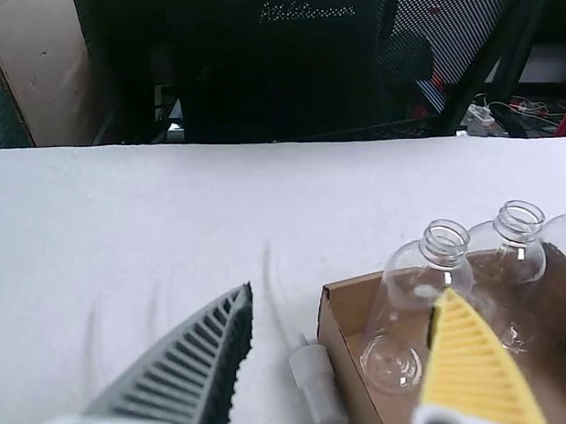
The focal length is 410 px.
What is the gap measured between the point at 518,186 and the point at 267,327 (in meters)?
0.276

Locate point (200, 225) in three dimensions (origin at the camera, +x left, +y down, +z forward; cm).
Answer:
(6.8, 1.1, 34.3)

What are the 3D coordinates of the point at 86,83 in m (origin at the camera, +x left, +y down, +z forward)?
(0.492, -0.322, 1.041)

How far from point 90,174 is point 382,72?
1.256 feet

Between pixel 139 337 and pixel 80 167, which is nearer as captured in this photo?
pixel 139 337

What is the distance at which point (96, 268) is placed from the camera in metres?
0.309

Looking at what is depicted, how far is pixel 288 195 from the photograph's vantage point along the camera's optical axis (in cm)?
37.1

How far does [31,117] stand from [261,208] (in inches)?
30.23

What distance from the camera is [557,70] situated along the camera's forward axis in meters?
1.745

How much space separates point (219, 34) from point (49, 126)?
612 mm

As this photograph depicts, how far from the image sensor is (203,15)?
0.502m

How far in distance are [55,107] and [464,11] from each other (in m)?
0.869

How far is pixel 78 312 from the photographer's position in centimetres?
28.0

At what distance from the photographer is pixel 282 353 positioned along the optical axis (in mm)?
258

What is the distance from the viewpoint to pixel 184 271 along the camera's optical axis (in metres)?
0.307

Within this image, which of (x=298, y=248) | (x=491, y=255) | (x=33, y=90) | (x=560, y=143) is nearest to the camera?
(x=491, y=255)

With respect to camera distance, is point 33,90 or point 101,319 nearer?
point 101,319

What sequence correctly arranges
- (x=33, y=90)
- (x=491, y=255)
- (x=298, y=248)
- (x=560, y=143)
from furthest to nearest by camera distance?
1. (x=33, y=90)
2. (x=560, y=143)
3. (x=298, y=248)
4. (x=491, y=255)

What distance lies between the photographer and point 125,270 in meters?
0.308

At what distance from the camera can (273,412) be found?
230 mm

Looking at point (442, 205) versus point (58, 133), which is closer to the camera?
point (442, 205)

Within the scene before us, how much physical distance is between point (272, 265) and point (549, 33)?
187.4 cm

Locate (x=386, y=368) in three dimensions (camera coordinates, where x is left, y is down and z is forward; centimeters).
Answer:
(-6.1, 9.3, 24.4)
